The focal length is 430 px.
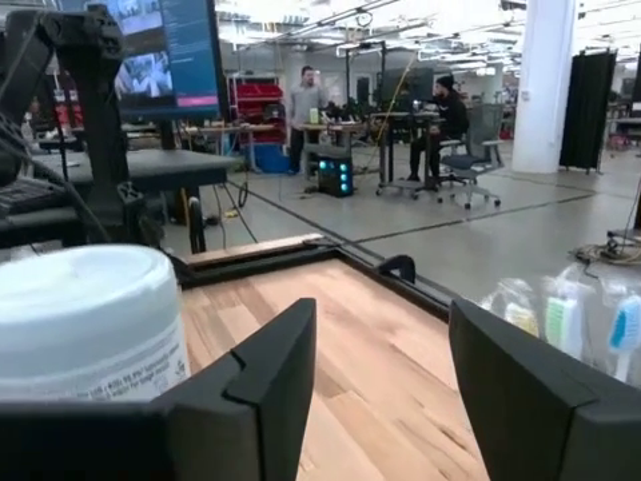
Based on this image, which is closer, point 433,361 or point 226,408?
point 226,408

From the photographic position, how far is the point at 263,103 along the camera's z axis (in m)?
6.219

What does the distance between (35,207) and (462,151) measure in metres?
4.629

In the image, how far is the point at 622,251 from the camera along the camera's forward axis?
10.294 ft

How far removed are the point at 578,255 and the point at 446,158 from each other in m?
1.994

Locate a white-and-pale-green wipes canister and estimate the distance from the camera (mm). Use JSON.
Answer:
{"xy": [63, 325], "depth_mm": 202}

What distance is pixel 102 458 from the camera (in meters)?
0.036

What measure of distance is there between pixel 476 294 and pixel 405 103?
296.6 centimetres

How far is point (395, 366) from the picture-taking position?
1.674ft

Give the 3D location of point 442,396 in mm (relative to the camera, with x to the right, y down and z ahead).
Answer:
(130, 165, 453)

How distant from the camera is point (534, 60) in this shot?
537.7cm

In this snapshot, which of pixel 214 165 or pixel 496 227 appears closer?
pixel 214 165

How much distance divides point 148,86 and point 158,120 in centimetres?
9.0

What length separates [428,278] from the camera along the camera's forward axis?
290.2 centimetres

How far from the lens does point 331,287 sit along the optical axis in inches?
28.93

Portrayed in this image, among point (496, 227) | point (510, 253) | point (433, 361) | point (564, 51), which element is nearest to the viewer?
point (433, 361)

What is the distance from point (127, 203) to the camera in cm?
65.8

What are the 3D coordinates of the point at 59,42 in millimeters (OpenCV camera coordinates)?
(-313, -239, 534)
